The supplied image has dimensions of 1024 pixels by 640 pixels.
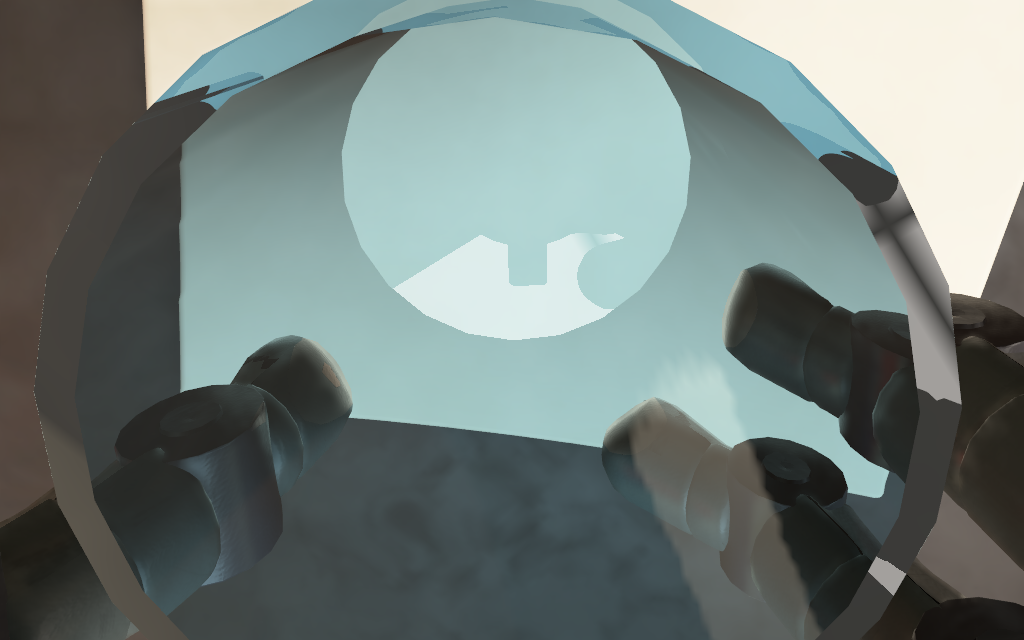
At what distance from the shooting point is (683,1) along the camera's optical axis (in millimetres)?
228

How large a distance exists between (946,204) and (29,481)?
32.3 centimetres

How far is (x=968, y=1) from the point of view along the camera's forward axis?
0.743 feet

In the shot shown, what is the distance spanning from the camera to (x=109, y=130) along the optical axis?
265 millimetres

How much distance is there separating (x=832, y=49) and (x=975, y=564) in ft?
0.68

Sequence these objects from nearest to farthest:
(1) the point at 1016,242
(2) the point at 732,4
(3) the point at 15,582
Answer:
(3) the point at 15,582 < (2) the point at 732,4 < (1) the point at 1016,242

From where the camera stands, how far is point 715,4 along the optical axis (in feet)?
0.75

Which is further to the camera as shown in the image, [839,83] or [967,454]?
[839,83]

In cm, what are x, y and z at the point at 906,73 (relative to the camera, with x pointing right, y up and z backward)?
(10.7, 6.7, -23.4)

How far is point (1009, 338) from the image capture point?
94mm

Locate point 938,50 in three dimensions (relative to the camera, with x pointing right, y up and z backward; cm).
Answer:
(11.4, 7.2, -23.1)

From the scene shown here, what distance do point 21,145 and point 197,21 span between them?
0.262 ft

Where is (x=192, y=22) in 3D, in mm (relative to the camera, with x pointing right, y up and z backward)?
(-86, 80, -232)

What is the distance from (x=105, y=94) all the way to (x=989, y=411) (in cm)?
25.6

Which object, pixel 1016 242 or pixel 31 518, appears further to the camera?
pixel 1016 242

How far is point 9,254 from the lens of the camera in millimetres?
282

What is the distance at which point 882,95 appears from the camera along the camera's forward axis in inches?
9.31

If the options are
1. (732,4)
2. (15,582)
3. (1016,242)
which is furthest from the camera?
(1016,242)

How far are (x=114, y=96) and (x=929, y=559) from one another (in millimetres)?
323

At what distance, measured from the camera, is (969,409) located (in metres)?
0.09

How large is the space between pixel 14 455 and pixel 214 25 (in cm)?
18.1

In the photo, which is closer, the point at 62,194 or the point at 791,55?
the point at 791,55

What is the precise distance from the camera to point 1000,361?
8.8cm
